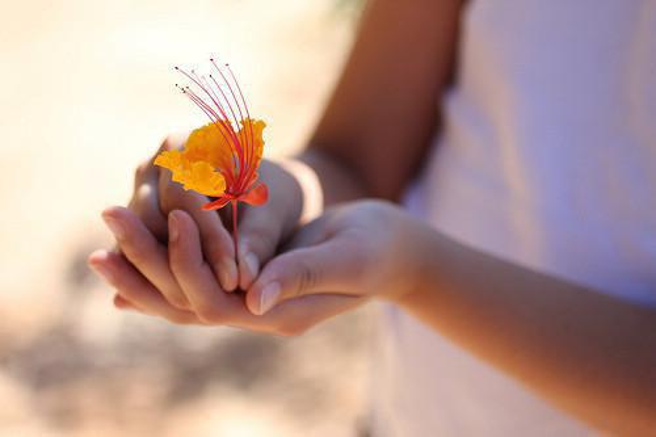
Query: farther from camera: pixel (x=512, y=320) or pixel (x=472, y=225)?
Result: Pixel (x=472, y=225)
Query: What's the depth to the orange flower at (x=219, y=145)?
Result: 58.1 cm
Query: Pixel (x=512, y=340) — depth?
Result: 64.8 cm
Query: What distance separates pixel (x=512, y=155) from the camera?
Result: 73.6 cm
